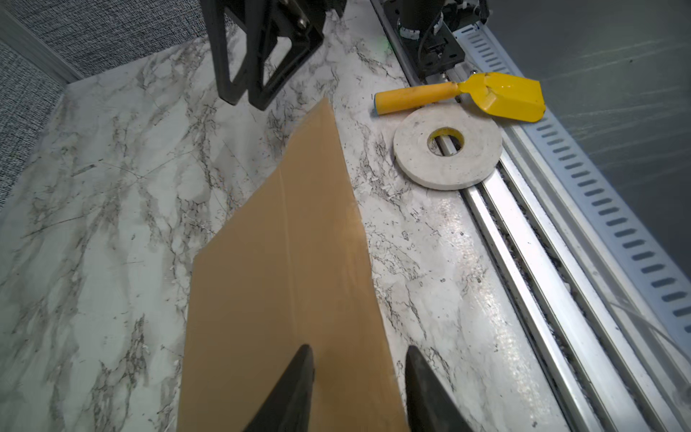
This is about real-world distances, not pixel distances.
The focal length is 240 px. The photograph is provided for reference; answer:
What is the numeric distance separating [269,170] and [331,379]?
292 millimetres

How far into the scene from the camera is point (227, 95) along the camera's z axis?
0.194 meters

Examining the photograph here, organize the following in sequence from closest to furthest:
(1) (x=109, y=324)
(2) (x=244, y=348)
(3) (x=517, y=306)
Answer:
1. (2) (x=244, y=348)
2. (3) (x=517, y=306)
3. (1) (x=109, y=324)

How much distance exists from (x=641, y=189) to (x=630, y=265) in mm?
78

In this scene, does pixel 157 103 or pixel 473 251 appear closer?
pixel 473 251

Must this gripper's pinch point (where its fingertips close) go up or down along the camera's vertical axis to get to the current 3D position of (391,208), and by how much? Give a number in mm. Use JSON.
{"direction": "up", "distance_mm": 65}

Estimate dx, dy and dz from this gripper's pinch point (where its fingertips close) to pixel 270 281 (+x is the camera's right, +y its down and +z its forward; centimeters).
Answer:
(-4.6, -2.0, 3.9)

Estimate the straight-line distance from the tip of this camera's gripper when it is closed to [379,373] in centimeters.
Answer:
1.7

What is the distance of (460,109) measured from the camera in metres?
0.301

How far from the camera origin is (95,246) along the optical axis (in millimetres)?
335

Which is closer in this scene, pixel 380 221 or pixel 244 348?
pixel 244 348

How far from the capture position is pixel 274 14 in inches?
6.76

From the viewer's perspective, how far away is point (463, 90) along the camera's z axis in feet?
0.956

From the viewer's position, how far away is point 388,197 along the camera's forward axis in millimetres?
282

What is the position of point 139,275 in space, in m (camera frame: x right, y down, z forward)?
(-0.270, 0.063, 0.302)

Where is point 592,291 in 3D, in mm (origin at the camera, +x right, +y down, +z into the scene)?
(204, 56, 207)

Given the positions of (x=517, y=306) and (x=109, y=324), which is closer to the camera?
(x=517, y=306)

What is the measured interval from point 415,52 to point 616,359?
1.303ft

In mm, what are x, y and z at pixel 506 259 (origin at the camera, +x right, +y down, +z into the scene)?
(143, 33, 230)

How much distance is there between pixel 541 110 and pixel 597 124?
0.058 m

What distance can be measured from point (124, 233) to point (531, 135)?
1.764 feet

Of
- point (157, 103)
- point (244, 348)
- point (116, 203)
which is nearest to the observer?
point (244, 348)

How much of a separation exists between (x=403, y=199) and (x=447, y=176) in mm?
53

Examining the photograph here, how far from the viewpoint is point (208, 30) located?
0.179m

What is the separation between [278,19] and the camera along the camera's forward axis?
0.581 feet

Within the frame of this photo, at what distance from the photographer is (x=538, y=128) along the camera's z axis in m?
0.281

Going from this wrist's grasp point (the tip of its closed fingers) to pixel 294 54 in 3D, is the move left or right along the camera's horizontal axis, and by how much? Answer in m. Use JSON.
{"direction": "left", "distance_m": 0.049}
